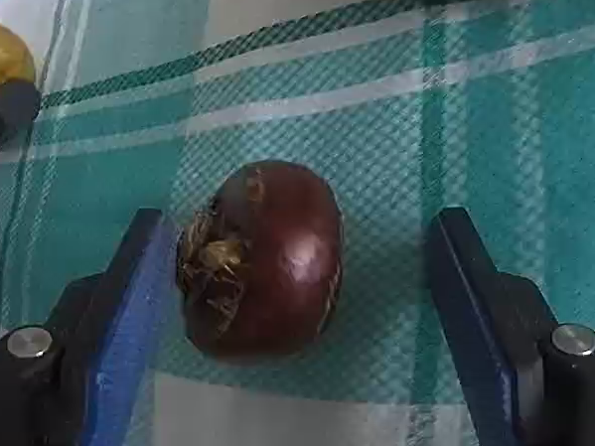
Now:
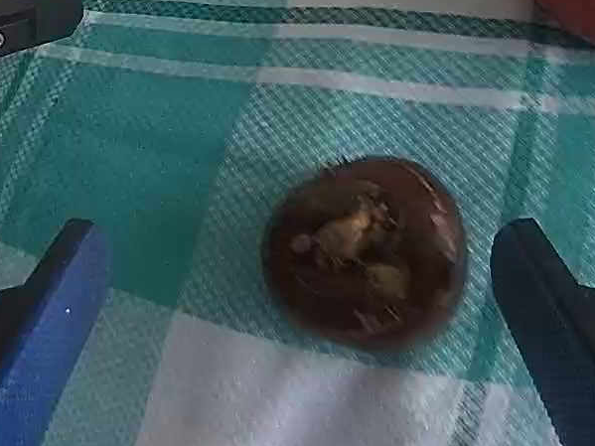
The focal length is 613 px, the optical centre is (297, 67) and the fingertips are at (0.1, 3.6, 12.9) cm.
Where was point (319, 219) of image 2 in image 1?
[195, 258]
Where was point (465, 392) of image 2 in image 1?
[411, 418]
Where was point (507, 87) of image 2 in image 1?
[407, 69]
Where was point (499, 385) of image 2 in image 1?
[447, 407]
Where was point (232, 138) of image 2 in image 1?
[172, 197]
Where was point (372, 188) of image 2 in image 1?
[219, 217]
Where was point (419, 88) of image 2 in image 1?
[323, 97]
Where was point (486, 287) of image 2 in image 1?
[421, 299]
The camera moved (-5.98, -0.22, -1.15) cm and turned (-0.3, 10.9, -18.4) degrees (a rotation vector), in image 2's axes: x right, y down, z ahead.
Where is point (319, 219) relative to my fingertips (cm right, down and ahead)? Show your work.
In image 1: (195, 258)
Lens distortion: small
With the camera's turn undone = (195, 258) rotated by (0.3, -10.9, 18.4) degrees = (12, 202)
Parallax in x = 12 − 319 = -307 px
Pixels from centre = 12 − 297 = -285 px
Depth = (focal length × move right − pixels from centre × move ahead) / parallax = (613 × (-5.98) − (-285) × (-1.15)) / (-307) = (-3665.74 − 327.75) / (-307) = -3993.49 / (-307) = 13.0 cm
Right of the camera = (x − centre x) × depth / focal length = (319 − 297) × 13.0 / 613 = 0.5 cm
Down from the camera = (y − centre y) × depth / focal length = (219 − 67) × 13.0 / 613 = 3.2 cm
From the fingertips = (right, down, depth) − fingertips = (0.5, 3.2, 13.0) − (0.1, 3.6, 12.9) = (0.4, -0.4, 0.1) cm
Between the fingers? yes
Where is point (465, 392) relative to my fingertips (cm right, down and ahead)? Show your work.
In image 1: (411, 418)
Lens distortion: too large to triangulate
Estimated depth ≈ 12.2 cm
Right of the camera ≈ 3.8 cm
Down from the camera ≈ 7.4 cm
From the fingertips = (right, down, depth) − fingertips = (3.8, 7.4, 12.2) − (0.1, 3.6, 12.9) = (3.7, 3.8, -0.7) cm
Between the fingers? no
